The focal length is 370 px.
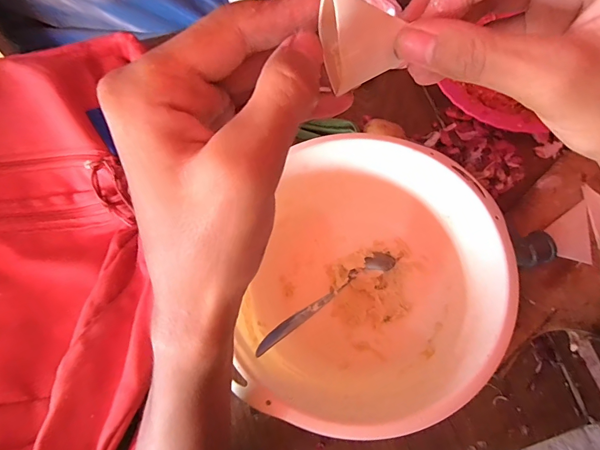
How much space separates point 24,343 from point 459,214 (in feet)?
1.416

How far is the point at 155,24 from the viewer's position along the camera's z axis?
75.9cm

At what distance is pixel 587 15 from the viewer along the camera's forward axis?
0.407 ft

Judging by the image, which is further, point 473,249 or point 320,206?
point 320,206

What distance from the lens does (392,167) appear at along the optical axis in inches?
13.56

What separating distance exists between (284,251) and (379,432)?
0.206 metres

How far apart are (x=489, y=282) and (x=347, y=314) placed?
5.46 inches

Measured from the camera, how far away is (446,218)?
1.111 ft

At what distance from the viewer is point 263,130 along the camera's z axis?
11.0 cm

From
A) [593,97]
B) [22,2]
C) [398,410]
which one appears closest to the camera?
[593,97]

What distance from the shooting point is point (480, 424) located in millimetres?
326

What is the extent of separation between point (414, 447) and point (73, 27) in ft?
2.962

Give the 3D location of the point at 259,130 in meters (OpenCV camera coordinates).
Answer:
(-0.011, -0.027, 0.110)

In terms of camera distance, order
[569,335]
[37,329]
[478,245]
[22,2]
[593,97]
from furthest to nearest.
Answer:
[22,2] > [37,329] > [569,335] > [478,245] > [593,97]

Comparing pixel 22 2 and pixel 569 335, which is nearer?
pixel 569 335

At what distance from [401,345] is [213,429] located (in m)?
0.212

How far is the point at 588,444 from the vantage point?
0.914m

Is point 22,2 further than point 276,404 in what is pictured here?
Yes

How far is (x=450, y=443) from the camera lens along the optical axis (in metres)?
0.324

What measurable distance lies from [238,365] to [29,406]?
222 millimetres

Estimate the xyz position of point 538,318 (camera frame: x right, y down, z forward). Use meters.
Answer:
(0.241, 0.094, 0.344)

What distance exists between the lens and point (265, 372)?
282mm

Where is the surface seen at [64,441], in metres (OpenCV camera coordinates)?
(-0.180, 0.170, 0.299)
